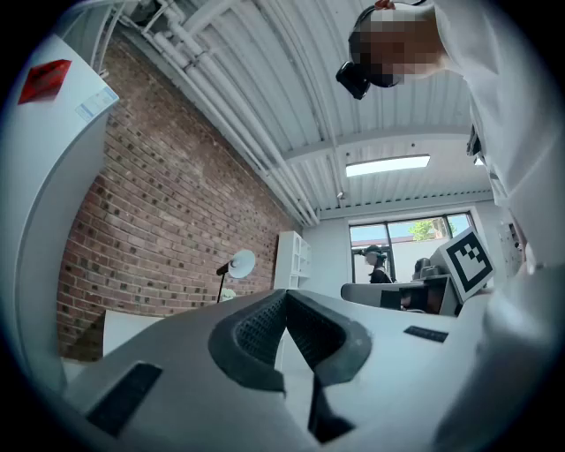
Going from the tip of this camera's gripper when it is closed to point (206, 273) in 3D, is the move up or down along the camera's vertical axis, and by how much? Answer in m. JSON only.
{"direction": "down", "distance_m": 0.367}

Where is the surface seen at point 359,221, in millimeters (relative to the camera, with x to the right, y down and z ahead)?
(1833, -74, 2960)

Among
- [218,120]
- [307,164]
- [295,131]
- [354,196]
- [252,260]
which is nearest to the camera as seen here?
[252,260]

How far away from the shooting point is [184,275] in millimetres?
843

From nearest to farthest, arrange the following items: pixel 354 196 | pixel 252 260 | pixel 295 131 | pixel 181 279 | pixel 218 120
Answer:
pixel 252 260 < pixel 181 279 < pixel 218 120 < pixel 295 131 < pixel 354 196

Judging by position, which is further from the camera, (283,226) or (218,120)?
(283,226)

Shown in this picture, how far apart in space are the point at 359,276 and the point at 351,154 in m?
2.49

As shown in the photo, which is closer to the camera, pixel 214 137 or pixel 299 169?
pixel 214 137

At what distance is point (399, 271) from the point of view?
2321 mm

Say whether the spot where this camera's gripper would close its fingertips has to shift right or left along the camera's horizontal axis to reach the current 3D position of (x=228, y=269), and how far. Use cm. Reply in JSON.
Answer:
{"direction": "left", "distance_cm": 30.9}

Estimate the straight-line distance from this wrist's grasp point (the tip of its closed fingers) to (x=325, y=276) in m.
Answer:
2.92

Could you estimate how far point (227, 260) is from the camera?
4.062ft

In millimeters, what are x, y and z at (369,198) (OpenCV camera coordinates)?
(1907, -579, 2643)

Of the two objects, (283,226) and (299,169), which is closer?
(299,169)

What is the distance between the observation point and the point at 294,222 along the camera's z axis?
9.717ft

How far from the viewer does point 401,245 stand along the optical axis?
2517 millimetres

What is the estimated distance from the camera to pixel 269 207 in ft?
6.83

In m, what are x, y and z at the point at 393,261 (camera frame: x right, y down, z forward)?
(2.448, 0.840, 2.431)

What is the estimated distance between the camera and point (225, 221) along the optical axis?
4.199ft

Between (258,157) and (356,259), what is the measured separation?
2.88 metres

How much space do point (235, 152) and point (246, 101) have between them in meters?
0.63

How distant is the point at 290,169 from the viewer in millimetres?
2124

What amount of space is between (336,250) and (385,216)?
139.5 centimetres

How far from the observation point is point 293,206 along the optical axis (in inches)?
101.63

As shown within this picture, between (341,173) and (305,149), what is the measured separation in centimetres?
78.5

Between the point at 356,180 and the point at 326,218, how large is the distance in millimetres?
1189

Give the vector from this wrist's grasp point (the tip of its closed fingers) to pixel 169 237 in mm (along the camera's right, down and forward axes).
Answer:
(-817, 38, 673)
